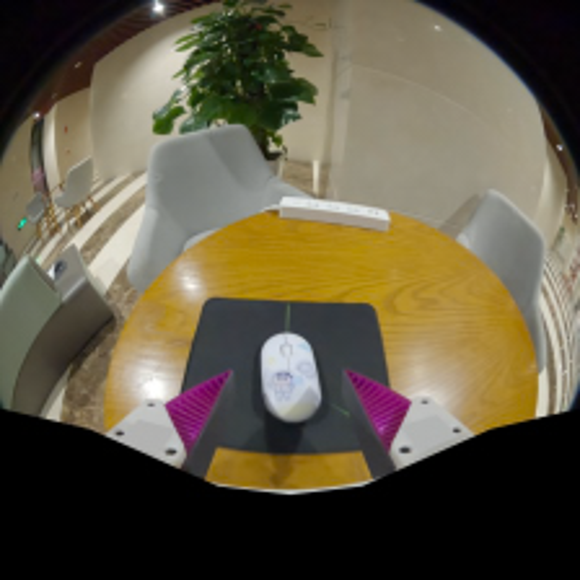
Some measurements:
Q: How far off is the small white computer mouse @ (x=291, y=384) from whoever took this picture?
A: roughly 21.3 cm
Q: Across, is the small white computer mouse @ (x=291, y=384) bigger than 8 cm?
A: no
